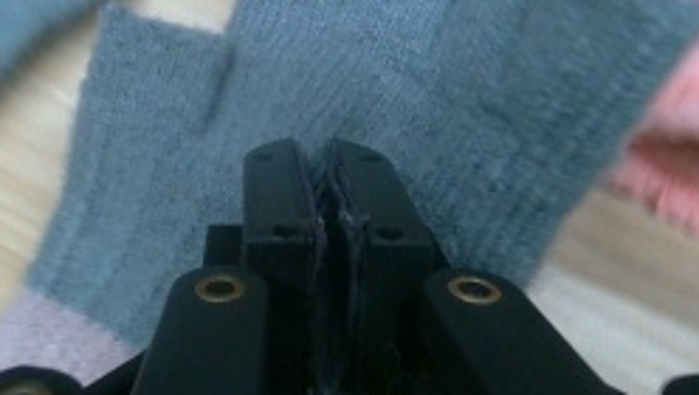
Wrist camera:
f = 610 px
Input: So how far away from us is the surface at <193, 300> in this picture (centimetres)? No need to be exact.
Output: 7 cm
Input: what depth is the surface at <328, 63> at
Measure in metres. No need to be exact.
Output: 0.10 m
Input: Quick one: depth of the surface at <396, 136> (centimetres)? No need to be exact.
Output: 10 cm
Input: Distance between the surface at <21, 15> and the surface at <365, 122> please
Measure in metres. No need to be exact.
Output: 0.11 m
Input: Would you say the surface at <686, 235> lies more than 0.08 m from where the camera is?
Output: yep
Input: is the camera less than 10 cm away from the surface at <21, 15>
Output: nope
